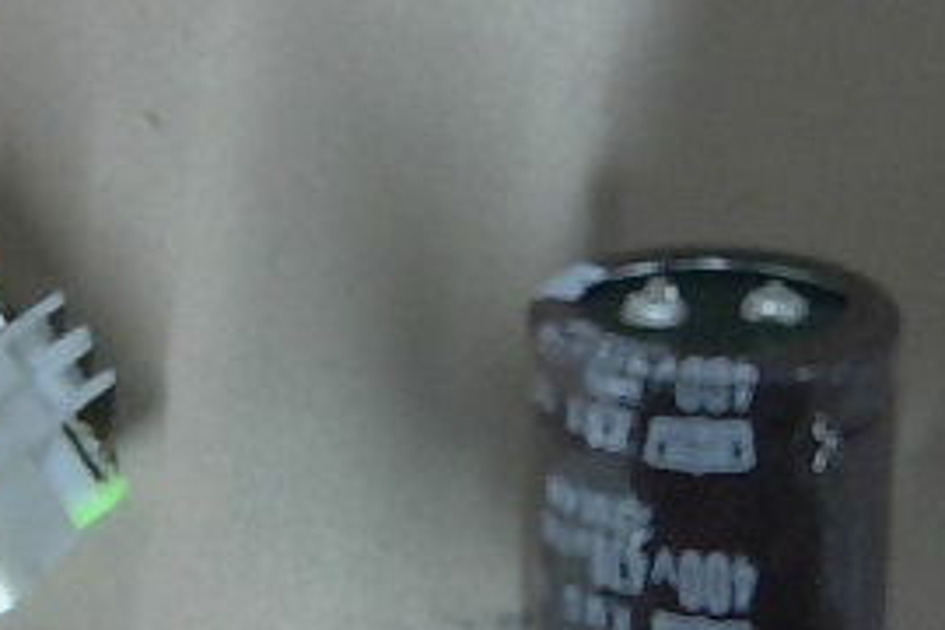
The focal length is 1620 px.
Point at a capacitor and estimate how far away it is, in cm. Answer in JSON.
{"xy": [708, 383], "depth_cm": 12.2}
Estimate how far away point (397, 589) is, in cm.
17.4
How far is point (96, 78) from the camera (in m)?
0.16
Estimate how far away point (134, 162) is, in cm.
16.6
